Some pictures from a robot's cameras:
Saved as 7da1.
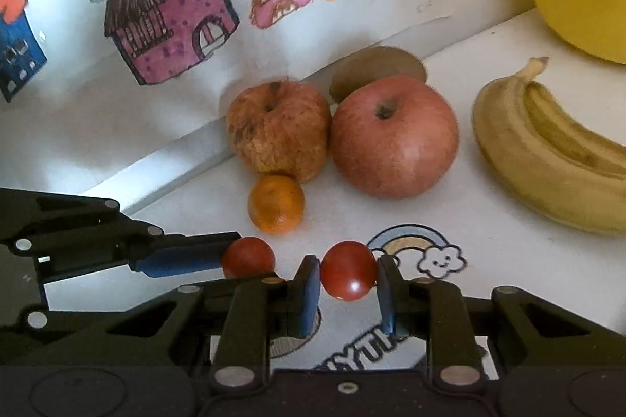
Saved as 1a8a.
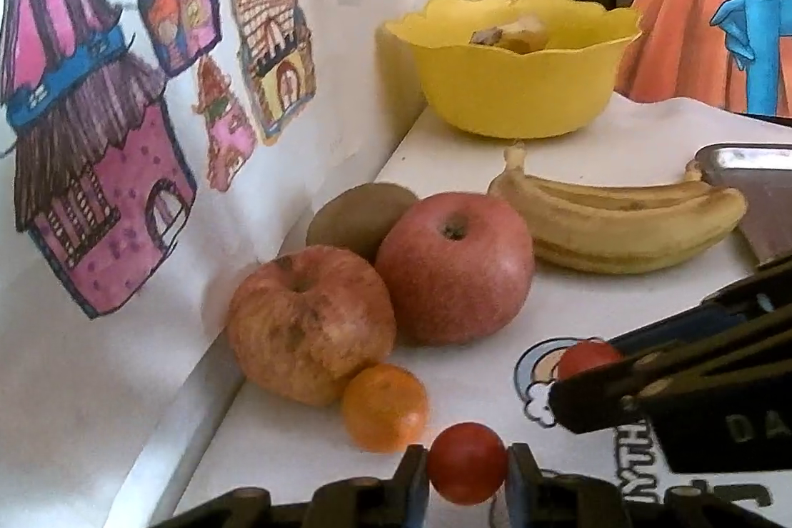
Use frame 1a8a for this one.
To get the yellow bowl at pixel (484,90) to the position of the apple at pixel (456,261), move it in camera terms 1.8 cm to the left, 15.4 cm down and 15.9 cm back.
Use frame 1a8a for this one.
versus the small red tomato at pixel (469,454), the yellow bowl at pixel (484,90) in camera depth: farther
